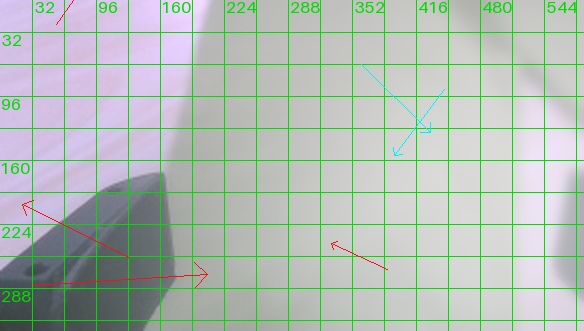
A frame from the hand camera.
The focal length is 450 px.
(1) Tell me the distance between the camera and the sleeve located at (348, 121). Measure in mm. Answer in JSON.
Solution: {"answer_mm": 166}
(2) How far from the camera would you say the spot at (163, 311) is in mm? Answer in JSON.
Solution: {"answer_mm": 134}
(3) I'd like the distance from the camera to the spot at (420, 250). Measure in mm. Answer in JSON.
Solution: {"answer_mm": 141}
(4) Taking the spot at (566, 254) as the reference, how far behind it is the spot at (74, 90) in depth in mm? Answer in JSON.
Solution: {"answer_mm": 85}
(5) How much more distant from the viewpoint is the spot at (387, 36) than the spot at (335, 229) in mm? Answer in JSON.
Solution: {"answer_mm": 42}
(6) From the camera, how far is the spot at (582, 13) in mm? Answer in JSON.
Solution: {"answer_mm": 189}
